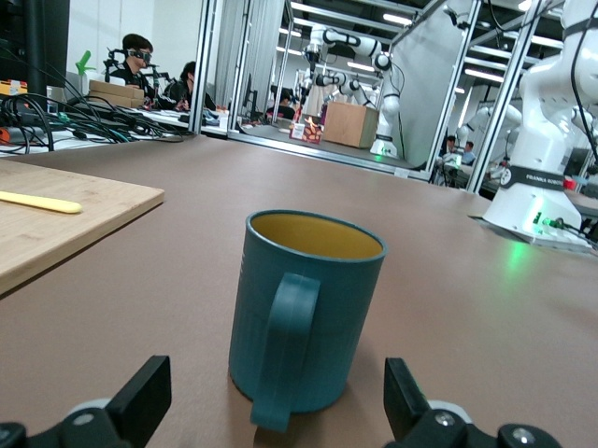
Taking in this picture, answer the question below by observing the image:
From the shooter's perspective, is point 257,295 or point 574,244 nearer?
point 257,295

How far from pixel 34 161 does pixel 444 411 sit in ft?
2.282

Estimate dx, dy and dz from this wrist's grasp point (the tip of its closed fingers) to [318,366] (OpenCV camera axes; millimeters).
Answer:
(19, 7, 17)

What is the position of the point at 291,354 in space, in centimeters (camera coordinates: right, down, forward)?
(-0.4, 5.3, 15.2)

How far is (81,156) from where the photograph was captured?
0.694m

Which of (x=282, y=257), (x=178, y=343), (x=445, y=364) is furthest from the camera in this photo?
(x=445, y=364)

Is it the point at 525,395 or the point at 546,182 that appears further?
the point at 546,182

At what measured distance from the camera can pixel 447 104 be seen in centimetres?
200.8

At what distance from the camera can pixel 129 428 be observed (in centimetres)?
11.5

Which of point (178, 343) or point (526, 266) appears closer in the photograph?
point (178, 343)

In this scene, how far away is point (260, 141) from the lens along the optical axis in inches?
78.07

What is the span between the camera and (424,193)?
1149 millimetres

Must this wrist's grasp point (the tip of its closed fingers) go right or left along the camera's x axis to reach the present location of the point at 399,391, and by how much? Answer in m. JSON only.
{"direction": "right", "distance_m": 0.044}

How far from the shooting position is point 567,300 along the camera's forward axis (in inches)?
18.12

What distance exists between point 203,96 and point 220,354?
137.8 centimetres

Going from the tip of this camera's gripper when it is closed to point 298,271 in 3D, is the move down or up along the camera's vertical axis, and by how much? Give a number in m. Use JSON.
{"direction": "up", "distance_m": 0.043}

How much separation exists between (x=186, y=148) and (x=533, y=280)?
937 mm

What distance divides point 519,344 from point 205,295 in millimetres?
280

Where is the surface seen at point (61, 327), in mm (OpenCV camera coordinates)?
(-150, 62, 224)

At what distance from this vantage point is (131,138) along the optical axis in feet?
3.430

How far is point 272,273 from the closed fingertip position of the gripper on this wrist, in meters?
0.041

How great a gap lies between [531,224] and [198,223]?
69.2 cm

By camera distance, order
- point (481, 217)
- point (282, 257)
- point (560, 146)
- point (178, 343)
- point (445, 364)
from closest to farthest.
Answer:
point (282, 257) < point (178, 343) < point (445, 364) < point (560, 146) < point (481, 217)

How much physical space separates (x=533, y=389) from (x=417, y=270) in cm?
20.8

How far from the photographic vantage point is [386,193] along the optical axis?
1001 mm

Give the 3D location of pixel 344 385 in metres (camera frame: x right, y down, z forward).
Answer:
(0.025, 0.093, 0.214)

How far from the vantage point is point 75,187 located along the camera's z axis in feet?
1.468
